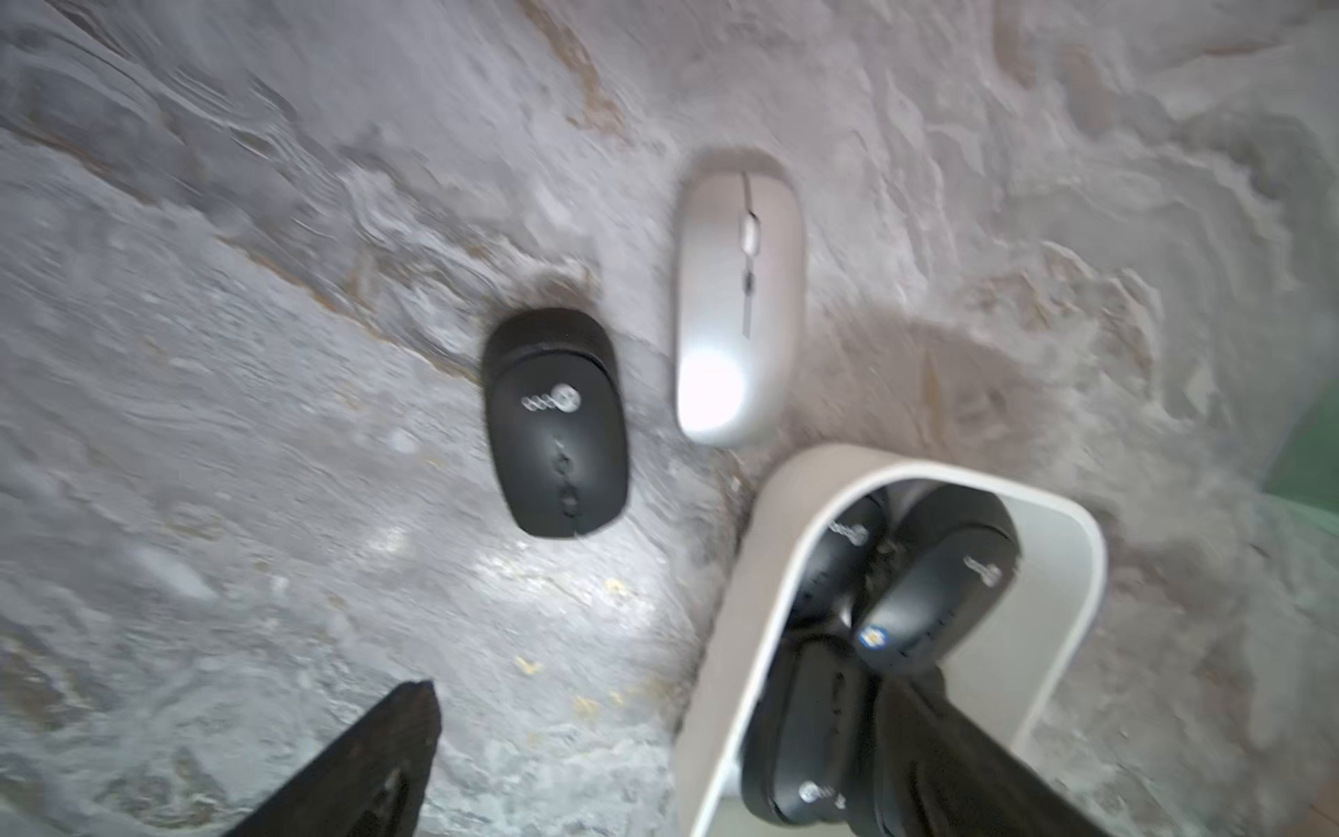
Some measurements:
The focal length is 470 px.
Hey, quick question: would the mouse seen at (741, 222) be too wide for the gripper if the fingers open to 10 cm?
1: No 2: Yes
1
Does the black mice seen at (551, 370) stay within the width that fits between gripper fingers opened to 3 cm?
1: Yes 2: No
2
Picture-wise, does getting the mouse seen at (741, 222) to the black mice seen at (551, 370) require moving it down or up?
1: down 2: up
1
